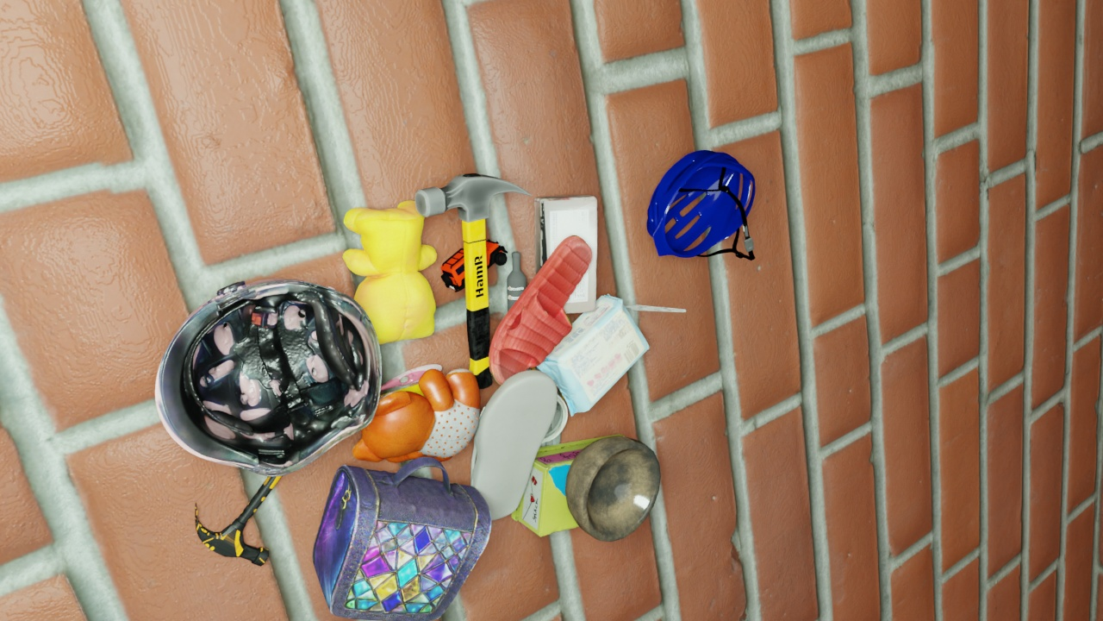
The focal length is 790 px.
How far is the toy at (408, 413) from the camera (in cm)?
110.5
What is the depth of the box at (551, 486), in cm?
130.0
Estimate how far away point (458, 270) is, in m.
1.117
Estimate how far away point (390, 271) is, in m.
1.022
